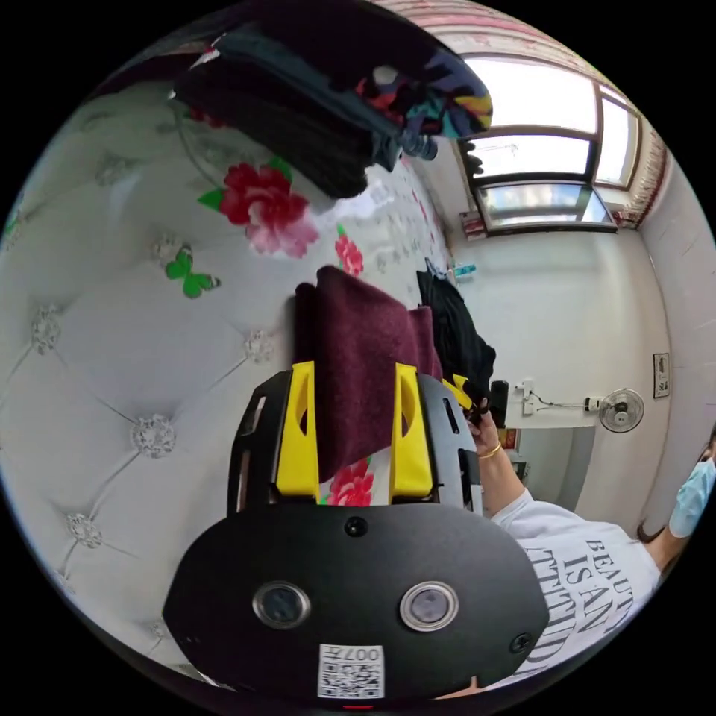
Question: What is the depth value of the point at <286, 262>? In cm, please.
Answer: 24.7

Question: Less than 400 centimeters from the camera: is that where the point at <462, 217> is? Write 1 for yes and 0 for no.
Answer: 1

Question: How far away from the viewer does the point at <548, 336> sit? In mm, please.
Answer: 1636

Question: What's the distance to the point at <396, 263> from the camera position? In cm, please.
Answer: 58.9

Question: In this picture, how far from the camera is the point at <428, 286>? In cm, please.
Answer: 81.2

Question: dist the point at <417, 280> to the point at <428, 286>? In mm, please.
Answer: 77

